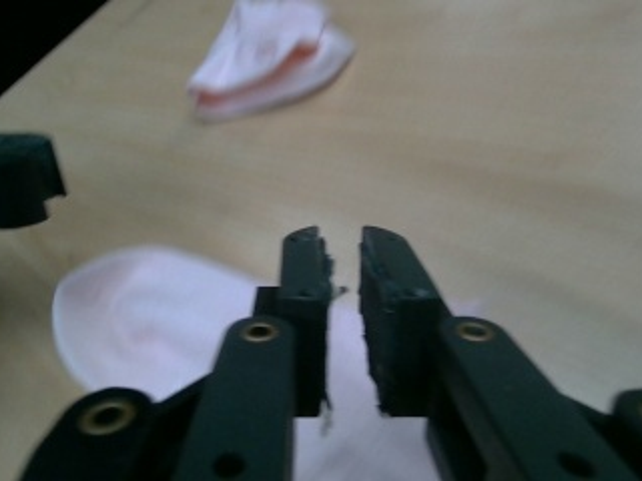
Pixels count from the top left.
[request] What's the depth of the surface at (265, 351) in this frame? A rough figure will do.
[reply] 0.07 metres
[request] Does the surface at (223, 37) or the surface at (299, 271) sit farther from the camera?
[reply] The surface at (223, 37)
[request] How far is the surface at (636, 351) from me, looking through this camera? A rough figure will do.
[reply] 0.13 metres
